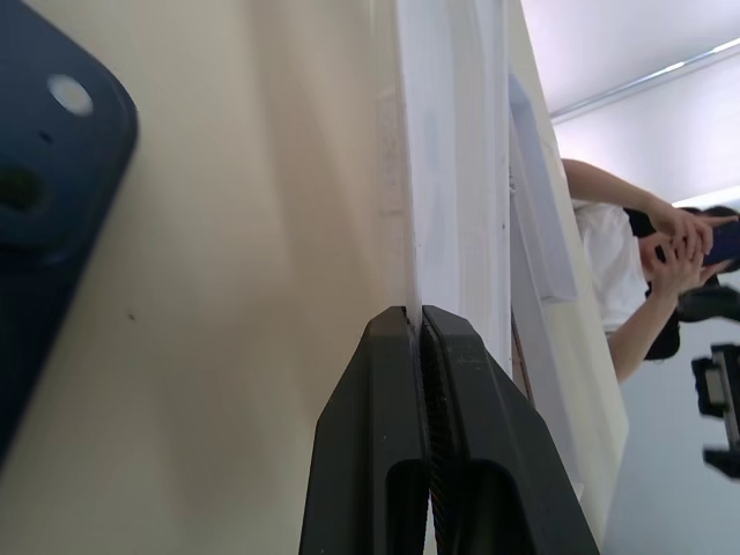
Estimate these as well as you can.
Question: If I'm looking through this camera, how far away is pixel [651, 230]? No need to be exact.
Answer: 102 centimeters

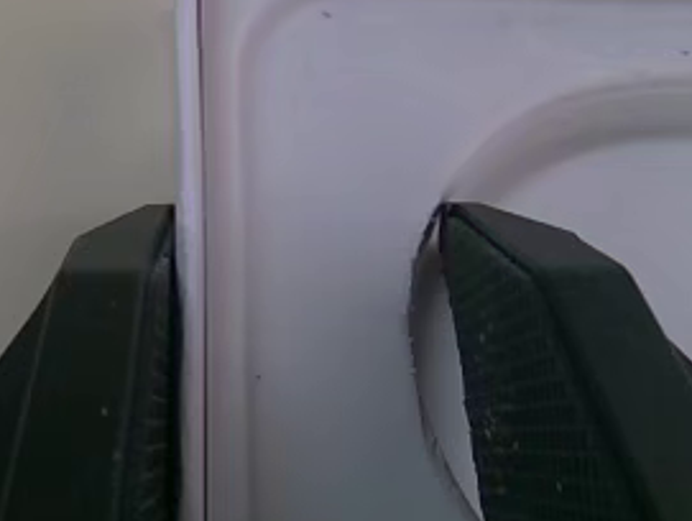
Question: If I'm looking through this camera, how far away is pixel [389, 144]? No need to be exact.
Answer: 11 centimeters

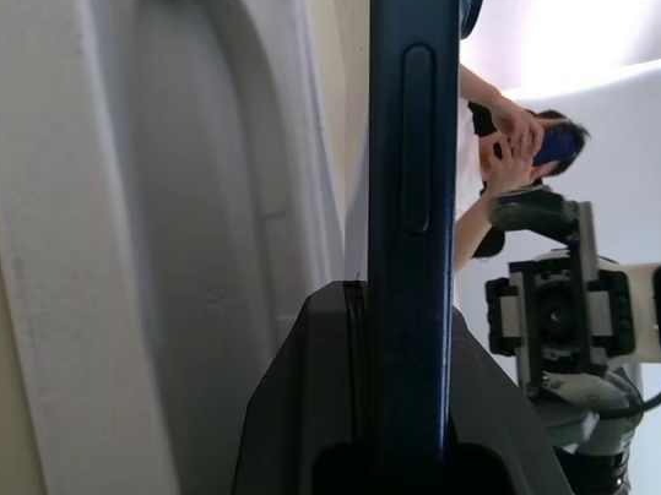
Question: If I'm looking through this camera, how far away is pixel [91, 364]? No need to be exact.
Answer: 7 centimeters

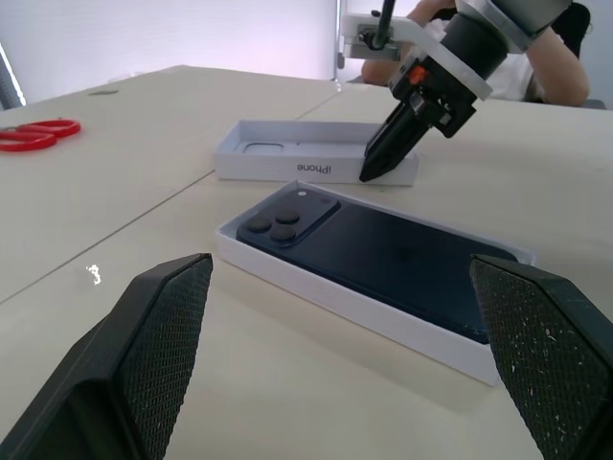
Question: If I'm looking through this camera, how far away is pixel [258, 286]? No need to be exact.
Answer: 23 centimeters

